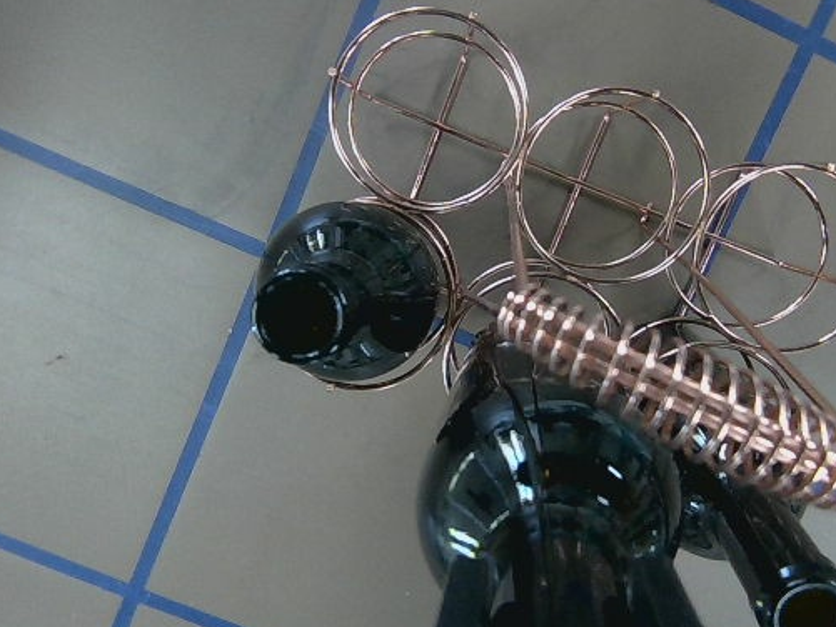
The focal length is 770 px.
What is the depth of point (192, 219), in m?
0.451
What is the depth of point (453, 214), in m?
0.454
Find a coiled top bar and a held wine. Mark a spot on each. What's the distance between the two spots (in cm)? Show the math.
Coiled top bar: pixel (716, 394), depth ≈ 15.7 cm
Held wine: pixel (549, 502), depth ≈ 17.1 cm
Gap across the image ≈ 4.2 cm
Depth gap = 17.1 - 15.7 = 1.4 cm
Total distance = √(gap across the image² + depth gap²) = √(4.2² + 1.4²) = 4.4 cm
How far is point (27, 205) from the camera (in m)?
0.447
